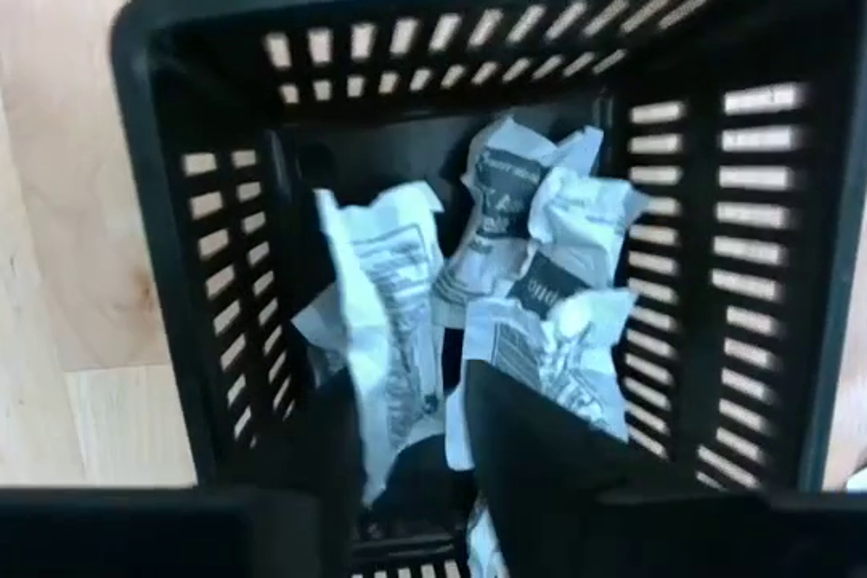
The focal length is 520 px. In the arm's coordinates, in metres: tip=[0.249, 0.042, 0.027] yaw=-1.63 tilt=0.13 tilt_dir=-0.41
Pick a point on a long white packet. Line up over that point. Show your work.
Long white packet: at (511, 158)
Going straight down, the gripper lands at: (395, 335)
Error right in the picture: about 0.026 m
Error up in the picture: about 0.045 m
Picture right, in the arm's axes = (cos(yaw), sin(yaw)) = (cos(-1.63), sin(-1.63)) = (-0.059, -0.998)
Picture up, in the arm's axes = (-sin(yaw), cos(yaw)) = (0.998, -0.059)
Move = error right * picture right + error up * picture up = 0.026 * (-0.059, -0.998) + 0.045 * (0.998, -0.059) = (0.043, -0.029) m
New position = tip + move = (0.249, 0.042) + (0.043, -0.029) = (0.292, 0.013) m
Distance to move = sqrt(0.043^2 + (-0.029)^2) = 0.052 m
Lined up to begin with (within 0.02 m)? 0.052 >= 0.02, so no
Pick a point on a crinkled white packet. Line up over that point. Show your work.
Crinkled white packet: at (549, 352)
Going straight down, the gripper lands at: (395, 335)
Error right in the picture: about 0.034 m
Error up in the picture: about 0.001 m
Picture right, in the arm's axes = (cos(yaw), sin(yaw)) = (cos(-1.63), sin(-1.63)) = (-0.059, -0.998)
Picture up, in the arm's axes = (-sin(yaw), cos(yaw)) = (0.998, -0.059)
Move = error right * picture right + error up * picture up = 0.034 * (-0.059, -0.998) + 0.001 * (0.998, -0.059) = (-0.001, -0.034) m
New position = tip + move = (0.249, 0.042) + (-0.001, -0.034) = (0.248, 0.008) m
Distance to move = sqrt((-0.001)^2 + (-0.034)^2) = 0.034 m
Lined up to begin with (within 0.02 m)? 0.034 >= 0.02, so no
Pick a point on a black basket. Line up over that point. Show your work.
Black basket: at (289, 95)
Going straight down, the gripper lands at: (395, 335)
Error right in the picture: about -0.024 m
Error up in the picture: about 0.058 m
Picture right, in the arm's axes = (cos(yaw), sin(yaw)) = (cos(-1.63), sin(-1.63)) = (-0.059, -0.998)
Picture up, in the arm's axes = (-sin(yaw), cos(yaw)) = (0.998, -0.059)
Move = error right * picture right + error up * picture up = -0.024 * (-0.059, -0.998) + 0.058 * (0.998, -0.059) = (0.059, 0.021) m
New position = tip + move = (0.249, 0.042) + (0.059, 0.021) = (0.308, 0.063) m
Distance to move = sqrt(0.059^2 + 0.021^2) = 0.063 m
Lined up to begin with (within 0.02 m)? 0.063 >= 0.02, so no
